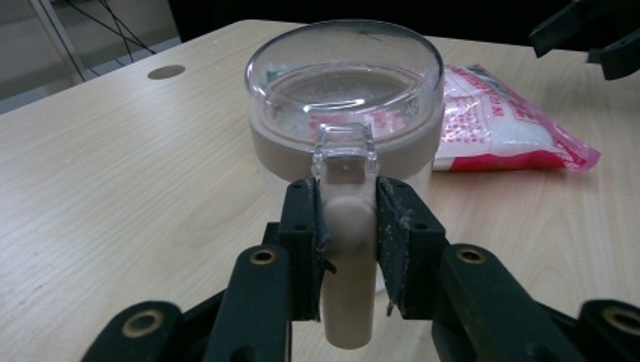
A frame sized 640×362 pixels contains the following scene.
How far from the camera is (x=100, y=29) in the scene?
4.309 feet

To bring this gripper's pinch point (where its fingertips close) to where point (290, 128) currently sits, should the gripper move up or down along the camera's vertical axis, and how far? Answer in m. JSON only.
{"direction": "up", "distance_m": 0.027}

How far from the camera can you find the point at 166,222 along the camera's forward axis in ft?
0.714

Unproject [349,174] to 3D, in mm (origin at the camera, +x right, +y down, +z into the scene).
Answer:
(8, -2, 90)

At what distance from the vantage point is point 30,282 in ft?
0.611

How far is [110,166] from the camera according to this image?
0.271 meters

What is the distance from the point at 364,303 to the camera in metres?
0.095

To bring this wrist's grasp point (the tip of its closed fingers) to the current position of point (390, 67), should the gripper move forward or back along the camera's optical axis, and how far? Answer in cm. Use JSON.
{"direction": "forward", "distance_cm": 2.5}

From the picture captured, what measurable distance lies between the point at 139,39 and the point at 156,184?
1480 mm

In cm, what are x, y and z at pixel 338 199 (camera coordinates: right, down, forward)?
(0.5, 0.5, 8.7)

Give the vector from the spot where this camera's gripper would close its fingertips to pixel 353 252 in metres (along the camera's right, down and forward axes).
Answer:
(-0.001, 0.012, -0.027)

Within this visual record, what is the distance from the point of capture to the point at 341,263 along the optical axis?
0.286ft

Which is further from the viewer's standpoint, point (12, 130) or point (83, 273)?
point (12, 130)

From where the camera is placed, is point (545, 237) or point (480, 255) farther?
point (545, 237)

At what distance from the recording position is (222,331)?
0.051 metres

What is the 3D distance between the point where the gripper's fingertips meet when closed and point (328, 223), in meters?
0.029

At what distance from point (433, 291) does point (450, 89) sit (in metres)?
0.206

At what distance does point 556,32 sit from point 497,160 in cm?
18.1

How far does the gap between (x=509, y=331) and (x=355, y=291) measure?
0.046 meters

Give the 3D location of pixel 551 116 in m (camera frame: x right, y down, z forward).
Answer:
(0.208, -0.058, 0.291)

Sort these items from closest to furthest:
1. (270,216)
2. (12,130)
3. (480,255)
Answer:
(480,255) → (270,216) → (12,130)

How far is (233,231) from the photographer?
0.685 feet

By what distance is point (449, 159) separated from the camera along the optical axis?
21.2 cm

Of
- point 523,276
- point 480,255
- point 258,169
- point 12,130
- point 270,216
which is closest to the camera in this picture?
point 480,255

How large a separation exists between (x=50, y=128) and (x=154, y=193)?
0.186 m

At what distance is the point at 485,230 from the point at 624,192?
0.347ft
